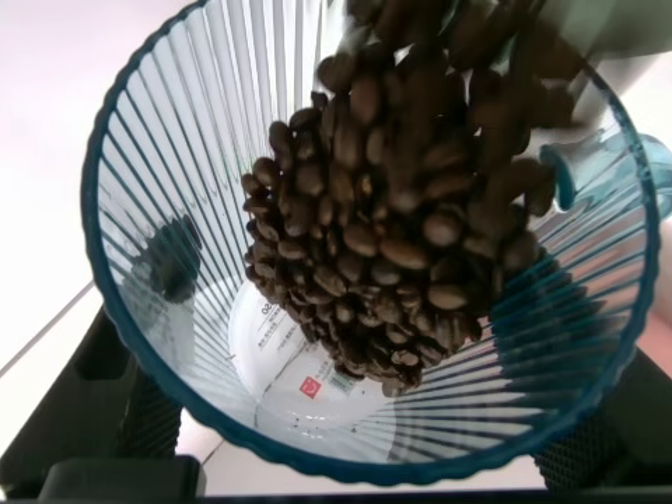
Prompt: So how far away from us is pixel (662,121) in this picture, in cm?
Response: 15.7

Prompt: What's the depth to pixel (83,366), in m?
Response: 0.074

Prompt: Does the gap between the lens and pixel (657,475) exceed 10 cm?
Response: No.

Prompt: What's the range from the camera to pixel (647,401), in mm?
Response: 76

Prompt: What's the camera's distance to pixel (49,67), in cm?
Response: 21.8

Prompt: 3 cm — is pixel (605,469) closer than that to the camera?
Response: No.

